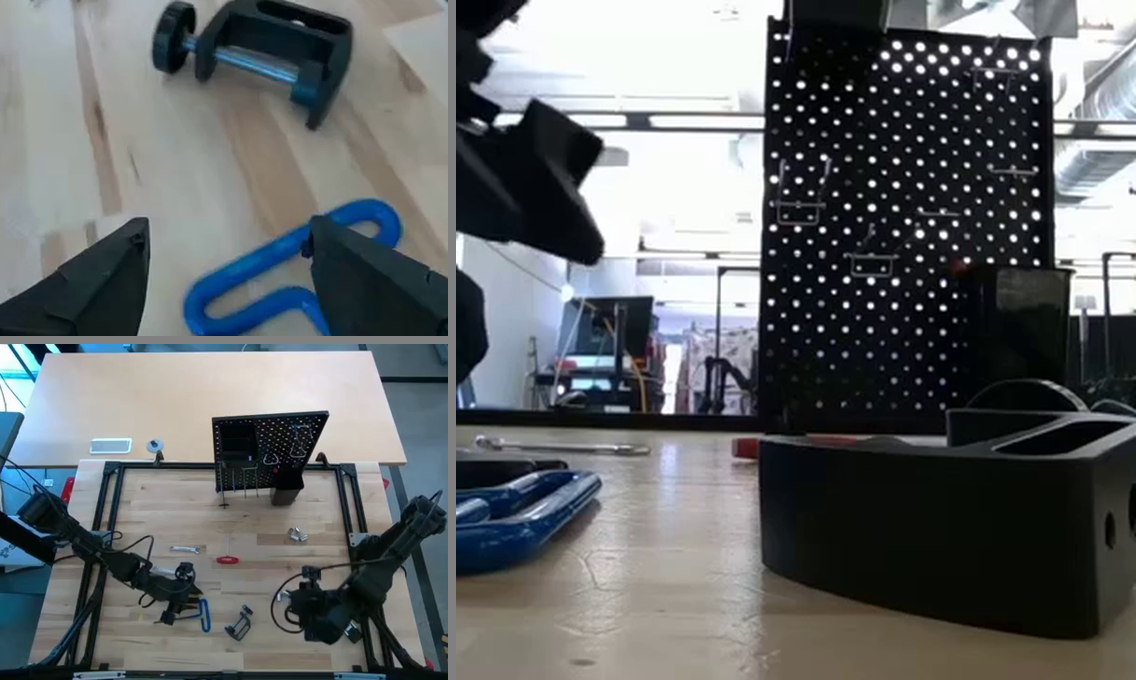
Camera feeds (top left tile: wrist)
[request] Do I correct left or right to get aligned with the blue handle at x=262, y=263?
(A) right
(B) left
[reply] (A)
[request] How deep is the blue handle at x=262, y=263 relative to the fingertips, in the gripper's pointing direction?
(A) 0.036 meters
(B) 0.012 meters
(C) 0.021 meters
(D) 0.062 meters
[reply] (D)
